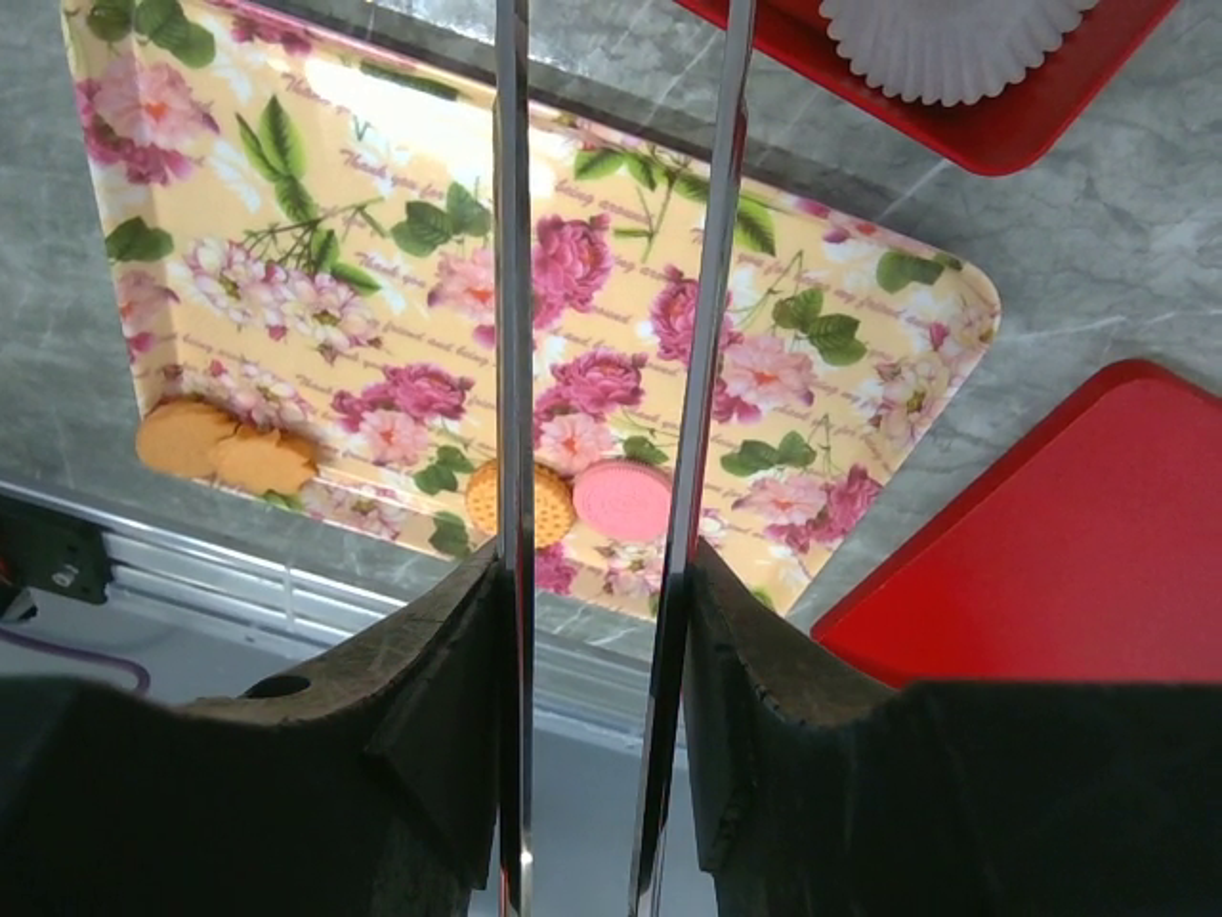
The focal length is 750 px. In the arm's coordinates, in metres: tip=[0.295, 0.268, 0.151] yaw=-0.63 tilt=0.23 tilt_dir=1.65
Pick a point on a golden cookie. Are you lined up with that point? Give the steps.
Golden cookie: pixel (176, 438)
Going straight down, the gripper lands at: (673, 255)
Error right in the picture ≈ -0.208 m
Error up in the picture ≈ -0.088 m
Picture right, in the arm's axes = (cos(yaw), sin(yaw)) = (cos(-0.63), sin(-0.63)) = (0.808, -0.589)
Picture up, in the arm's axes = (-sin(yaw), cos(yaw)) = (0.589, 0.808)
Move = error right × picture right + error up × picture up = -0.208 × (0.808, -0.589) + (-0.088) × (0.589, 0.808) = (-0.220, 0.051) m
Goal = tip + move = (0.295, 0.268) + (-0.220, 0.051) = (0.075, 0.319) m
Length of the move = √((-0.220)² + 0.051²) = 0.226 m
Lined up (within 0.02 m)? 0.226 ≥ 0.02, so no
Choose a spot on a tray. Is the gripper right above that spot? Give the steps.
Tray: pixel (294, 172)
Going straight down, the gripper lands at: (673, 255)
Error right in the picture ≈ -0.128 m
Error up in the picture ≈ 0.022 m
Picture right, in the arm's axes = (cos(yaw), sin(yaw)) = (cos(-0.63), sin(-0.63)) = (0.808, -0.589)
Picture up, in the arm's axes = (-sin(yaw), cos(yaw)) = (0.589, 0.808)
Move = error right × picture right + error up × picture up = -0.128 × (0.808, -0.589) + 0.022 × (0.589, 0.808) = (-0.090, 0.093) m
Goal = tip + move = (0.295, 0.268) + (-0.090, 0.093) = (0.205, 0.361) m
Length of the move = √((-0.090)² + 0.093²) = 0.129 m
Lined up (within 0.02 m)? 0.129 ≥ 0.02, so no
